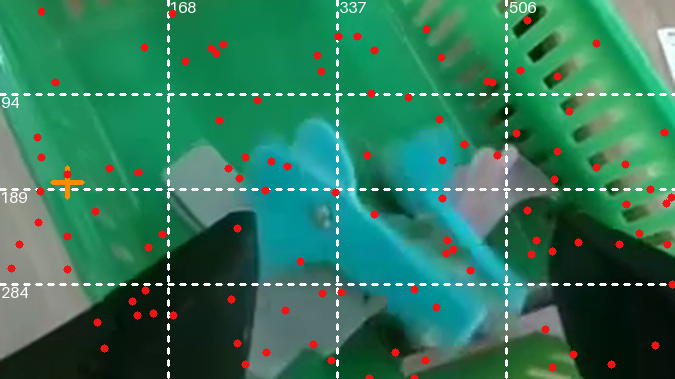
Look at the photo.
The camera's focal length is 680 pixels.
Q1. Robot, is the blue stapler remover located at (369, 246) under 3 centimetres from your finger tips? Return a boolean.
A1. true

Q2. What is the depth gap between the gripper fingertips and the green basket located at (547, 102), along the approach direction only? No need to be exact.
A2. around 5 centimetres

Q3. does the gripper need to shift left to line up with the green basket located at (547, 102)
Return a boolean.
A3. false

